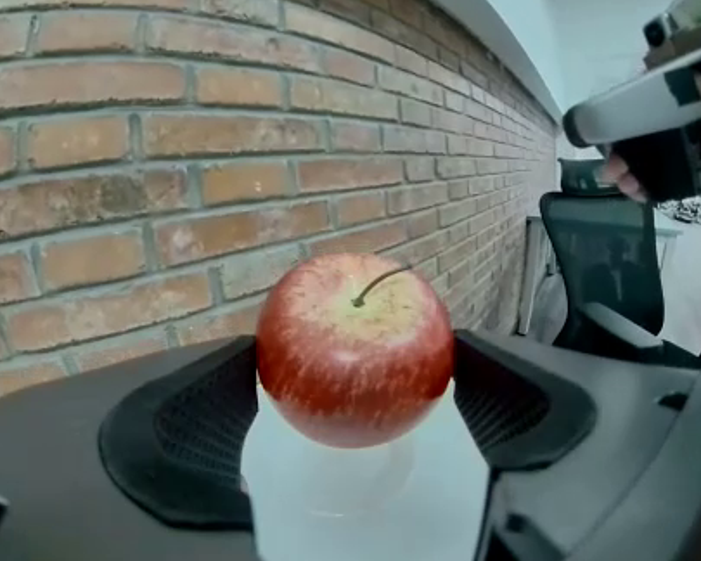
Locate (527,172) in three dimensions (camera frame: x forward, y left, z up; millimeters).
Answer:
(1109, -925, 522)

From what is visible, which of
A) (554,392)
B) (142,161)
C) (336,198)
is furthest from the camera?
(336,198)

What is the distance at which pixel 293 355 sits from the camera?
0.074 meters

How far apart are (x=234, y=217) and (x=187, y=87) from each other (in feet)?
0.505

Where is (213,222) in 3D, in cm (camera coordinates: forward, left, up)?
(26.6, 15.2, 5.9)

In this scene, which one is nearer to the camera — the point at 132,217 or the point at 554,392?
the point at 554,392

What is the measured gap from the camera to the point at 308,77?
28.2cm

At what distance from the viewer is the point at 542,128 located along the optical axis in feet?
4.522

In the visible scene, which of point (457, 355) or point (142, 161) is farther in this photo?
point (142, 161)

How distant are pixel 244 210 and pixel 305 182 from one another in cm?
9.1

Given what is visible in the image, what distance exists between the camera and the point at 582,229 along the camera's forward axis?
676 millimetres

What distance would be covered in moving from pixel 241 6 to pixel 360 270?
362 millimetres

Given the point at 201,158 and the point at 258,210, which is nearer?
the point at 201,158

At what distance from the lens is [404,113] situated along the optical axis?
419 millimetres

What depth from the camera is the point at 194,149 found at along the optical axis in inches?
9.00

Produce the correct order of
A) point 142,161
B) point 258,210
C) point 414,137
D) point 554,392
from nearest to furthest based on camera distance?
point 554,392
point 142,161
point 258,210
point 414,137

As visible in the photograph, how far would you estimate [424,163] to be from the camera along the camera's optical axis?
491 mm

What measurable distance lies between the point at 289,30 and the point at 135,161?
0.848 ft

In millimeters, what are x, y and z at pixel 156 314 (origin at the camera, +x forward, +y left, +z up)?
(250, 206, -45)

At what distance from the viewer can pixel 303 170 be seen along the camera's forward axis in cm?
32.0

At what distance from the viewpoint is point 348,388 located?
0.072 meters

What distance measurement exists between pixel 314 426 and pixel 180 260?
0.252 m

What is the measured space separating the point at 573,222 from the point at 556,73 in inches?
53.99
